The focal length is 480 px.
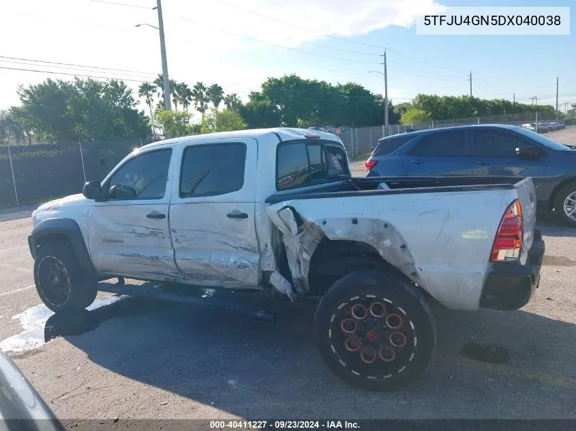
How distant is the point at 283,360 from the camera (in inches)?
163

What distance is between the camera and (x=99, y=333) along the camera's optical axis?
16.7 feet

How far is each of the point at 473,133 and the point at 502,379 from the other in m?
6.00

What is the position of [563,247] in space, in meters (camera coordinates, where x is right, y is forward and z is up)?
(4.00, 6.98, -0.46)

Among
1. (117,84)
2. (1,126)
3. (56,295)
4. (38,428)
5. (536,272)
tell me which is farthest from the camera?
(1,126)

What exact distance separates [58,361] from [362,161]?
90.5ft

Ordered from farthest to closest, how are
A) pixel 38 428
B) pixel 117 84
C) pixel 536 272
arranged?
pixel 117 84
pixel 536 272
pixel 38 428

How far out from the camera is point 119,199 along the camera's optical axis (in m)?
5.06

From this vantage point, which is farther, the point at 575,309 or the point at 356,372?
the point at 575,309

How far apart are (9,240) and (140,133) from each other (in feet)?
123

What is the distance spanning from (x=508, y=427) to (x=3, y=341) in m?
4.76

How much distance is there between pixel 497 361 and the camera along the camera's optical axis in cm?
385

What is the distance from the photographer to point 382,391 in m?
3.51

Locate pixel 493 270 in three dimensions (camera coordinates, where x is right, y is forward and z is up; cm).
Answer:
(140, 326, -37)

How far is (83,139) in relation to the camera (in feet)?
147

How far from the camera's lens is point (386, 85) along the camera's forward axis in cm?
5000

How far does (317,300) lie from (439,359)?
1.11 metres

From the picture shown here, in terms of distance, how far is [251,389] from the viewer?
369 cm

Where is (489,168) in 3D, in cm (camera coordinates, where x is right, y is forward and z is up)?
(351, 835, 82)

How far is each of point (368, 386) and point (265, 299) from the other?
2.28m

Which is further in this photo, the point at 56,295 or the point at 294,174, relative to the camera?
the point at 56,295

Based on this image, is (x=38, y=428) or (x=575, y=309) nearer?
(x=38, y=428)

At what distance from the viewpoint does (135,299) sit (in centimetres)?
619
